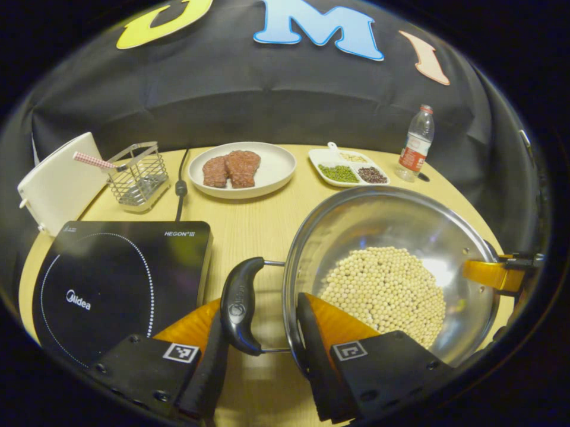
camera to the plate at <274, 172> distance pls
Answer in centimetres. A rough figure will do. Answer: 39 centimetres.
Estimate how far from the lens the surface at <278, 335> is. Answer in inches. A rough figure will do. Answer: 6 inches.
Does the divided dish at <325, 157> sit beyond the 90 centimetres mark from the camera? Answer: Nope.
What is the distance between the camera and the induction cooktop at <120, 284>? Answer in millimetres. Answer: 120 millimetres.
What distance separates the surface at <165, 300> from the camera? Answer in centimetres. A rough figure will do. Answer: 12 centimetres.
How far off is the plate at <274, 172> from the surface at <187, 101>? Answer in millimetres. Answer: 322 millimetres.
